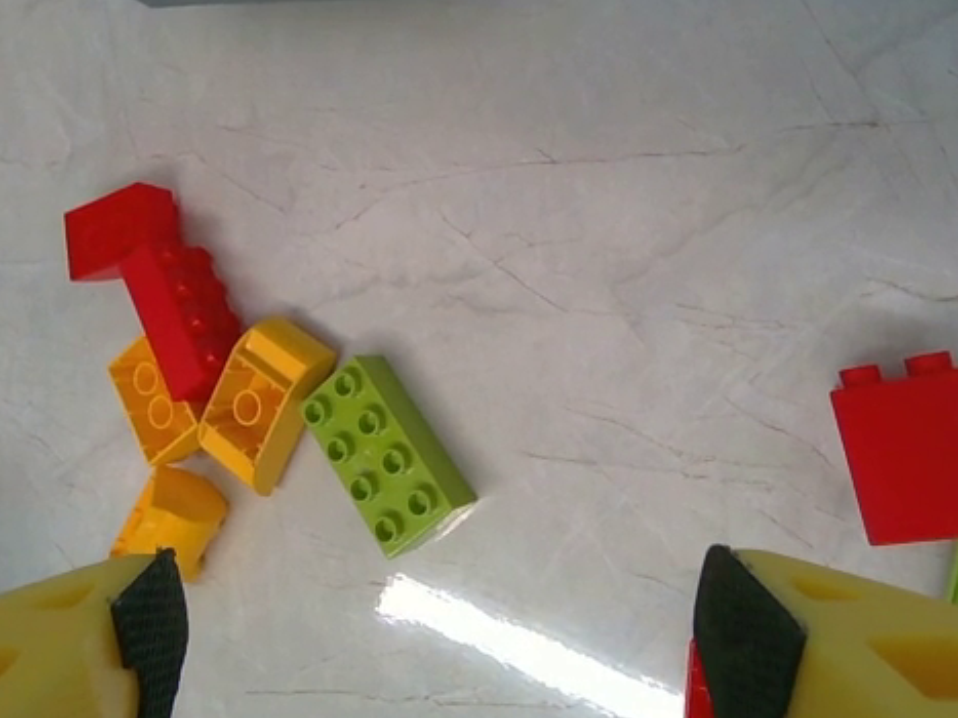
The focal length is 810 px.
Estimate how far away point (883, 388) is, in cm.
19.6
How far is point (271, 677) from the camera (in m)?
0.311
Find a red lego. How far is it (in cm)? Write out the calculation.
Location: (930, 476)
Endpoints: (904, 379), (946, 538)
Span in pixels = sqrt((946 - 904)^2 + (538 - 379)^2) = 164 px
Physical span: about 3.8 cm
Depth = focal length * physical span / span in pixels = 810 * 3.8 / 164 = 18.8 cm
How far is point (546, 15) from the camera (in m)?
0.279
